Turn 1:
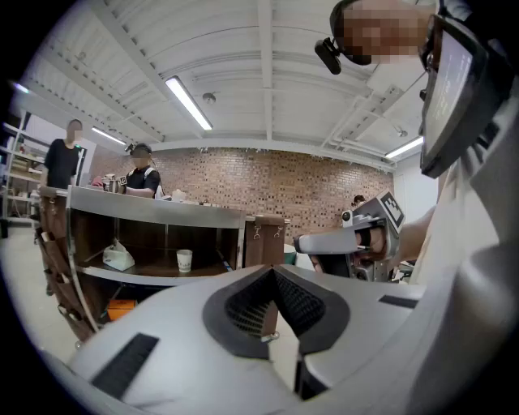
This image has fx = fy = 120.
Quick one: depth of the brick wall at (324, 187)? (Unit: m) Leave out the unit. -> 2.41
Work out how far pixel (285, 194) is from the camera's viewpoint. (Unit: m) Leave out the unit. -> 2.42
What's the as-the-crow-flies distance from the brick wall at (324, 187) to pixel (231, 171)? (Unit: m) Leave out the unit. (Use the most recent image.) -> 1.98
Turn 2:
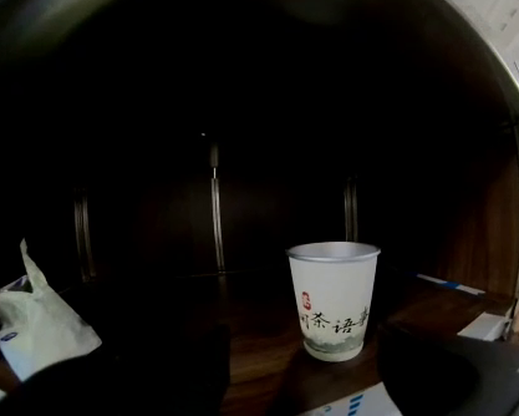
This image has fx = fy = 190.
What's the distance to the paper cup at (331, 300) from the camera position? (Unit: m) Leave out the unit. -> 0.11
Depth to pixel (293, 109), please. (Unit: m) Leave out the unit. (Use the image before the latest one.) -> 1.69
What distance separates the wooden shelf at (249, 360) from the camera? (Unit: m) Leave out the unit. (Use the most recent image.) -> 0.12
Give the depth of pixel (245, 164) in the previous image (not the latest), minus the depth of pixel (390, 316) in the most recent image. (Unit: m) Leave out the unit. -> 2.32
